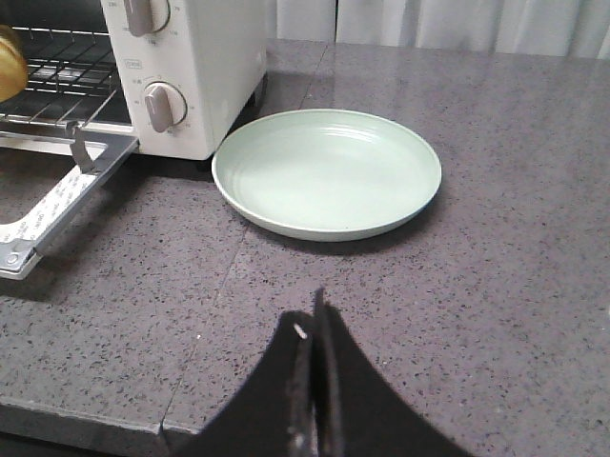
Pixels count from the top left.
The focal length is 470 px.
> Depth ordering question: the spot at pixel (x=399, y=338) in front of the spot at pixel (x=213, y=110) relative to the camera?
Yes.
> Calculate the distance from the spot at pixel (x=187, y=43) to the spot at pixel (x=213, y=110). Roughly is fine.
6 centimeters.
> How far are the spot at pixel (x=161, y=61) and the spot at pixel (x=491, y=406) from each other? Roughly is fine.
32 centimeters.
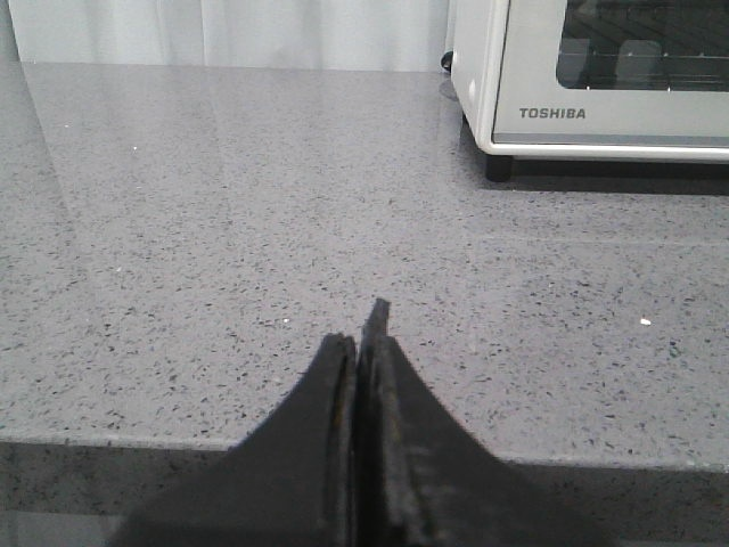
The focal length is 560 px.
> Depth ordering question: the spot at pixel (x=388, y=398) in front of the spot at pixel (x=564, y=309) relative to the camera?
Yes.
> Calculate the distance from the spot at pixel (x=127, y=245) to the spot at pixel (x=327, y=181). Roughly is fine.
14 centimeters.
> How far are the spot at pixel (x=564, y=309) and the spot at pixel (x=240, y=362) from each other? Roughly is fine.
15 centimeters.
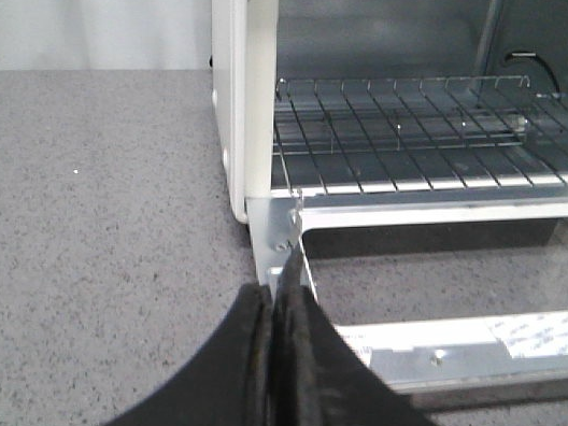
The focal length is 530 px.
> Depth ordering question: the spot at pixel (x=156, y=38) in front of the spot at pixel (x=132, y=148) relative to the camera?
No.
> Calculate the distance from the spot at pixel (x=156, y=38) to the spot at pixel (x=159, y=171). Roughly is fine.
29 centimeters.
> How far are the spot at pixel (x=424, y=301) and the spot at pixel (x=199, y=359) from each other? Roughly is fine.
29 centimeters.
